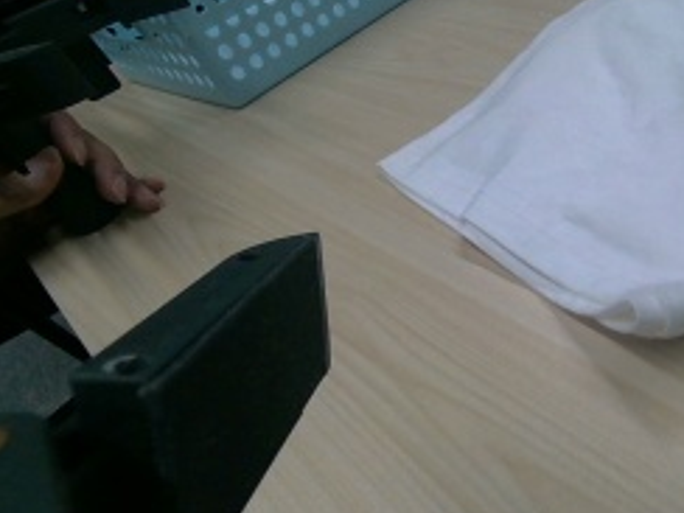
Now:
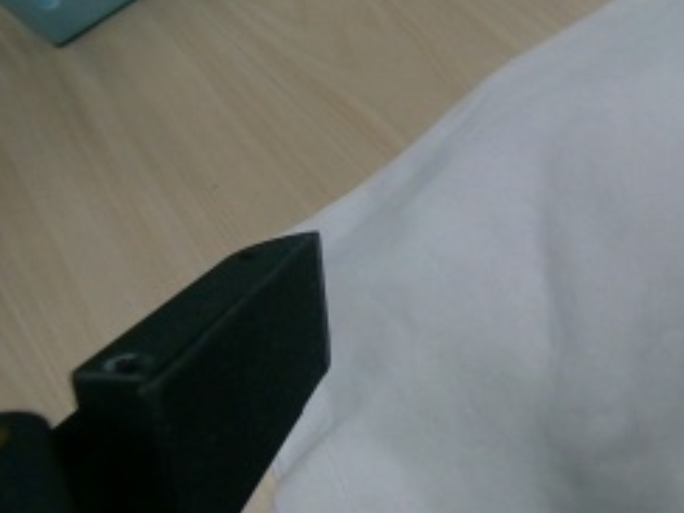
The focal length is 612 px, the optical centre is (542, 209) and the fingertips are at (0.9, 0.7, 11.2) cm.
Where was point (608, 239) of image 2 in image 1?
[643, 42]
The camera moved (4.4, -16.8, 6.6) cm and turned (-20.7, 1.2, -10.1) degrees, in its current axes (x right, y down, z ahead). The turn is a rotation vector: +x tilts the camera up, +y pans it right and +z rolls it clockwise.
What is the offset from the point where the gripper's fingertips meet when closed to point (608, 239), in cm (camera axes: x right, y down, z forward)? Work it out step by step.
Match in image 1: (643, 42)
Lens distortion: small
With the camera's turn undone = (643, 42) rotated by (20.7, -1.2, 10.1) degrees = (702, -207)
Parallax in y = -207 - 239 = -446 px
Pixels from centre = -207 - 209 = -416 px
Depth = (focal length × move down - pixels from centre × move ahead) / parallax = (612 × (-16.8) - (-416) × 6.6) / (-446) = (-10281.6 - (-2745.6)) / (-446) = -7536 / (-446) = 16.9 cm
Right of the camera = (x - centre x) × depth / focal length = (608 - 542) × 16.9 / 612 = 1.8 cm
Down from the camera = (y - centre y) × depth / focal length = (239 - 209) × 16.9 / 612 = 0.8 cm
Offset = (right, down, depth) - fingertips = (1.8, 0.8, 16.9) - (0.9, 0.7, 11.2) = (0.9, 0.1, 5.7) cm
Between the fingers? no
